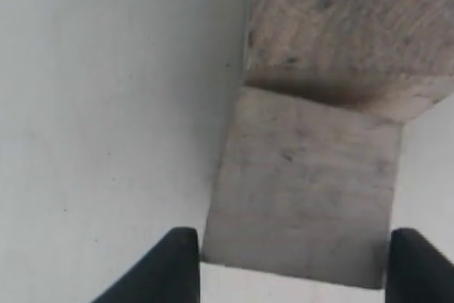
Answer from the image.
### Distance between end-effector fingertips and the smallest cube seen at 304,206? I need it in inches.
0.7

